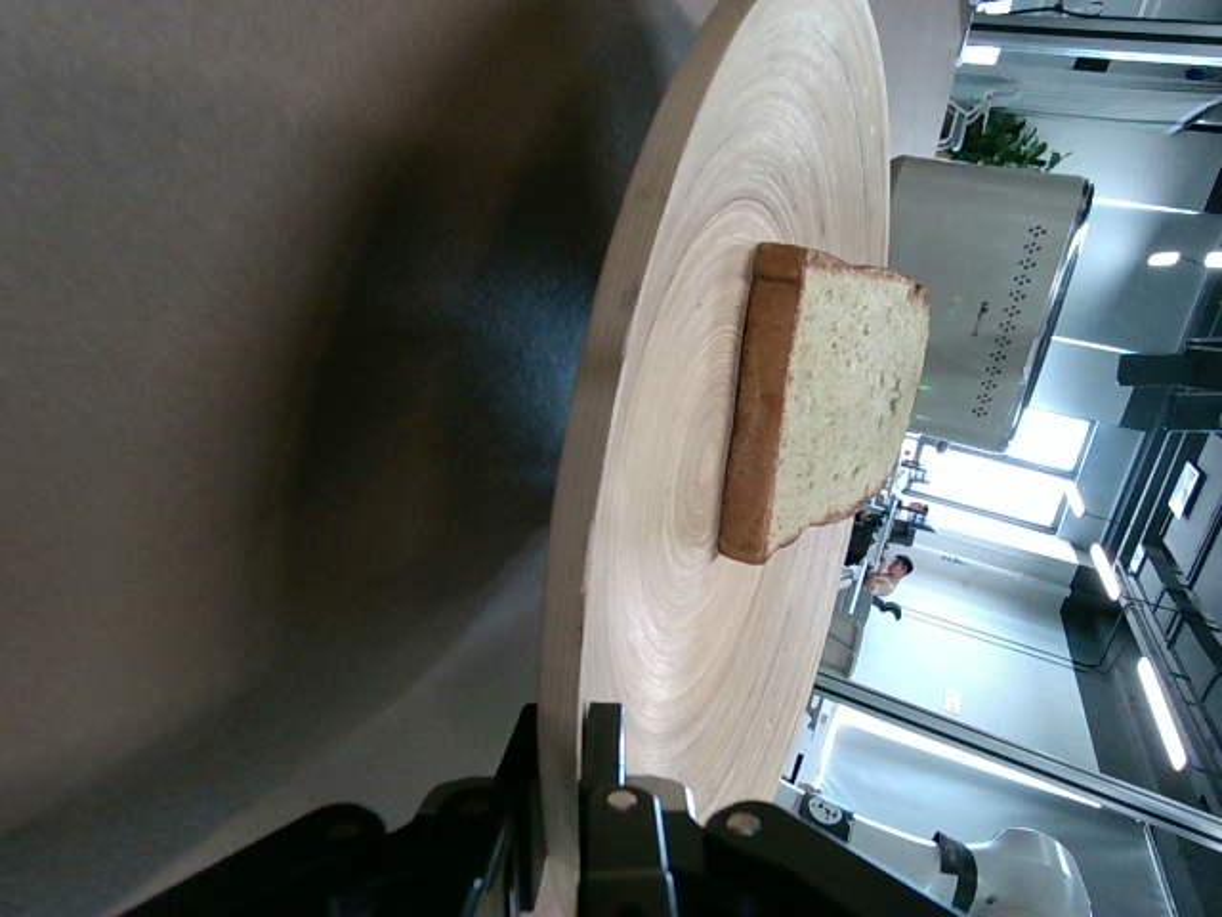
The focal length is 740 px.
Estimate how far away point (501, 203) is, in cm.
16.7
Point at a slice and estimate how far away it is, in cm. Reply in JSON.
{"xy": [821, 400], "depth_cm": 26.9}
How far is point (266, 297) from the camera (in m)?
0.117
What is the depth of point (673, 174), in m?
0.131
